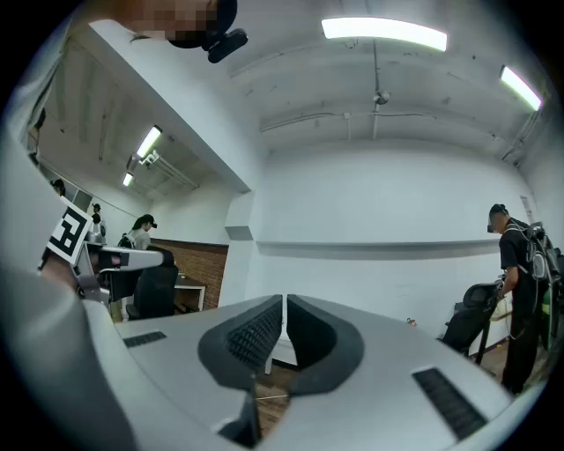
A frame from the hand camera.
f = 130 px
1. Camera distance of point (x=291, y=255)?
1.63 metres
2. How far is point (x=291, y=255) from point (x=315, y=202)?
0.72 metres
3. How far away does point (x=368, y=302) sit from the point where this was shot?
1.13 metres
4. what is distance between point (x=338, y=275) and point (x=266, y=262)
0.91 metres
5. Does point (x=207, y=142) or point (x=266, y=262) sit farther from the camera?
Point (x=266, y=262)
